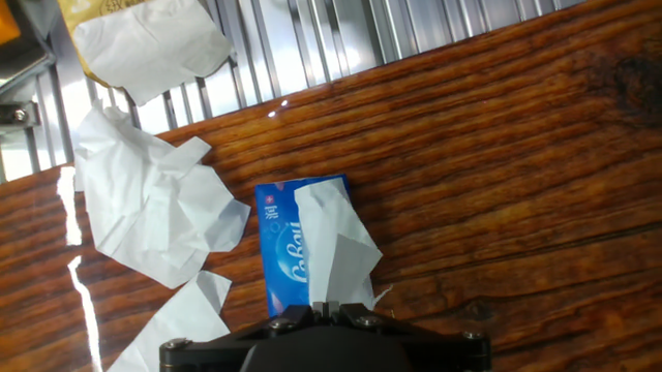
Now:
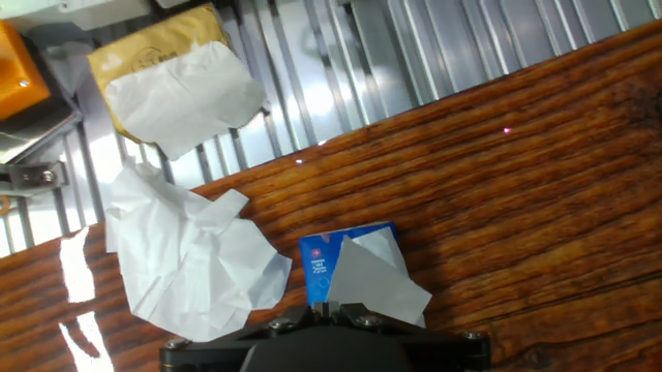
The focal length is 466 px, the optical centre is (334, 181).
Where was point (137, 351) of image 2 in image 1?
[101, 285]
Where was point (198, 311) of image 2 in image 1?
[156, 249]
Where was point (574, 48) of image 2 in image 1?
[540, 13]
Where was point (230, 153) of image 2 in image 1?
[195, 101]
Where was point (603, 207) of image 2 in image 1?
[553, 171]
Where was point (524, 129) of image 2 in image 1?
[483, 92]
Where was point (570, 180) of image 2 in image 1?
[524, 143]
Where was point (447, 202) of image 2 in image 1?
[403, 159]
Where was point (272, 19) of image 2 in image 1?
out of view
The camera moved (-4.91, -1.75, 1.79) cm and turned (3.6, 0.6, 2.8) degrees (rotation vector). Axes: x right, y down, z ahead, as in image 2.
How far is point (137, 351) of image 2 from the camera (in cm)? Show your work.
Same point in image 1: (101, 285)
Lens distortion: small
Corrected for the turn = (101, 285) rotated by (-3.6, -0.6, -2.8) degrees = (97, 329)
Parallax in x = 97 - 137 = -40 px
Pixels from centre = 97 - 334 = -237 px
Depth = (focal length * move right - pixels from centre * move ahead) / parallax = (466 * (-4.91) - (-237) * 1.79) / (-40) = (-2288.06 - (-424.23)) / (-40) = -1863.83 / (-40) = 46.6 cm
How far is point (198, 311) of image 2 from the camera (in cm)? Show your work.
Same point in image 1: (156, 249)
Lens distortion: small
Corrected for the turn = (156, 249) rotated by (-3.6, -0.6, -2.8) degrees = (153, 288)
Parallax in x = 153 - 198 = -45 px
Pixels from centre = 153 - 334 = -181 px
Depth = (focal length * move right - pixels from centre * move ahead) / parallax = (466 * (-4.91) - (-181) * 1.79) / (-45) = (-2288.06 - (-323.99)) / (-45) = -1964.07 / (-45) = 43.6 cm
